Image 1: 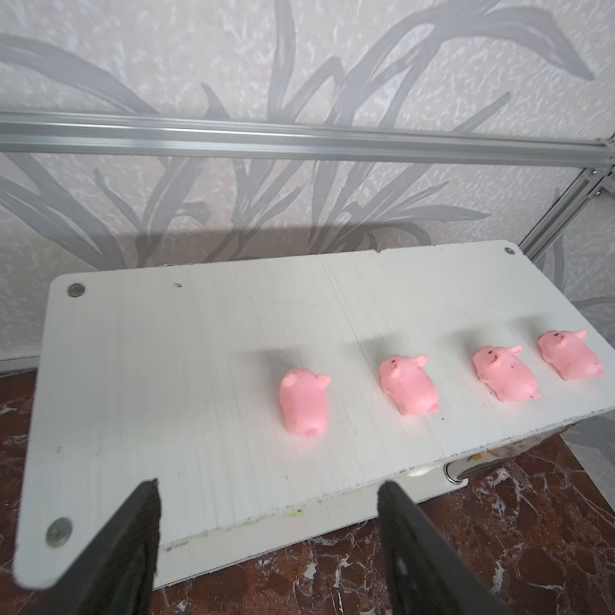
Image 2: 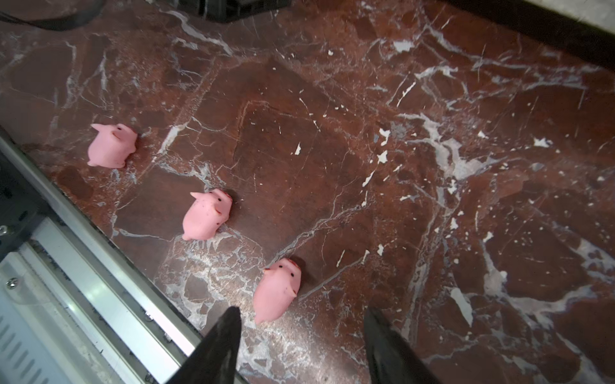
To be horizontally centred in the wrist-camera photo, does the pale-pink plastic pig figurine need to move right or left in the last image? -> Right
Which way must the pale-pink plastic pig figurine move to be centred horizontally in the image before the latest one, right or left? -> Left
